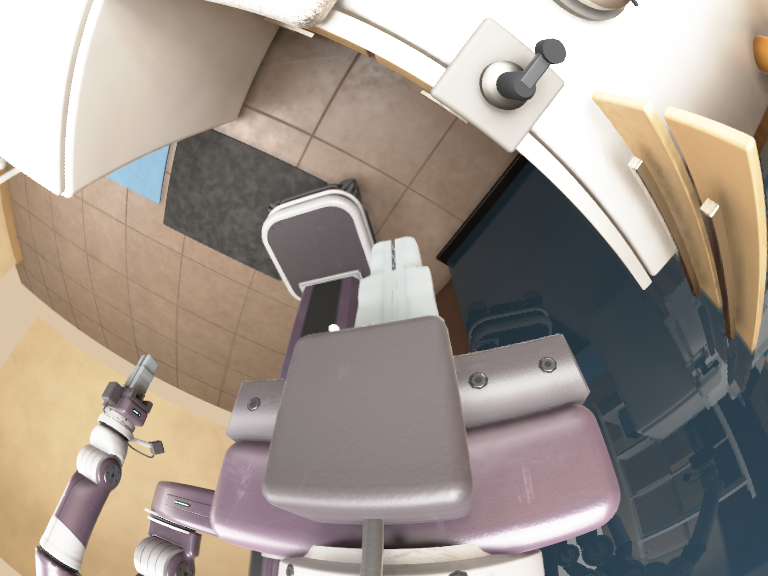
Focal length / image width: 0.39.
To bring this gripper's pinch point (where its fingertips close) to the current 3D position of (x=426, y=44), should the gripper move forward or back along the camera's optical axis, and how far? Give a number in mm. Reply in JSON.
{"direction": "forward", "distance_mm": 65}

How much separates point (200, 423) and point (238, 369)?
55.44 inches

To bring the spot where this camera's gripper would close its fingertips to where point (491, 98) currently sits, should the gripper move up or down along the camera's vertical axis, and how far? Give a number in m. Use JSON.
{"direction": "up", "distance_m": 0.167}

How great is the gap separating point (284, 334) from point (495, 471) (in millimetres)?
1845

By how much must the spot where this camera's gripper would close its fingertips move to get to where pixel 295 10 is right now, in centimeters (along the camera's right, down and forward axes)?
(-8.0, -21.2, 0.2)

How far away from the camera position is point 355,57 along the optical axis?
0.864 meters

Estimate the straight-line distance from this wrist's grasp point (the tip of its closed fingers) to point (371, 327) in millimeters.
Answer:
103

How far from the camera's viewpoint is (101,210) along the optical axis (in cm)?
118.5

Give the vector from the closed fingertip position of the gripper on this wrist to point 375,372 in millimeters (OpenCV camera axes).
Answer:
(-9, 28, -109)

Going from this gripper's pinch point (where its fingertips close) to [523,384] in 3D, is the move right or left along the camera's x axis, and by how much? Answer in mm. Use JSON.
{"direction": "right", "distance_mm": 24}

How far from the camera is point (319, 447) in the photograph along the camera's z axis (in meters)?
0.039

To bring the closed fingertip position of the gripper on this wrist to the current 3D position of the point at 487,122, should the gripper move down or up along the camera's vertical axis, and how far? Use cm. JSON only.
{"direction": "up", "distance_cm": 15.4}

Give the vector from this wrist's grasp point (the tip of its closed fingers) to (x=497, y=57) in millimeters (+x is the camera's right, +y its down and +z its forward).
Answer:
(102, -210, 56)

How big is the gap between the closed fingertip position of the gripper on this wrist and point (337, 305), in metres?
0.893

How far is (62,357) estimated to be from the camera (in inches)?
74.95

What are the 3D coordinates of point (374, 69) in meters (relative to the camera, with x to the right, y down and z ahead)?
(-0.035, -0.808, 0.895)

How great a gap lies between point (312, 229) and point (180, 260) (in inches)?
38.56

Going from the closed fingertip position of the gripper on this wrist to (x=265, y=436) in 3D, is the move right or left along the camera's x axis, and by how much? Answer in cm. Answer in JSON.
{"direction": "left", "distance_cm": 3.8}

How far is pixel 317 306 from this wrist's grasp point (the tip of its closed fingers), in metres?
0.937

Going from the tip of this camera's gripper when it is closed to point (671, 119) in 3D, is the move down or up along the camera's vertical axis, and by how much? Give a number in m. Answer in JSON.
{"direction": "up", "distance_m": 0.115}
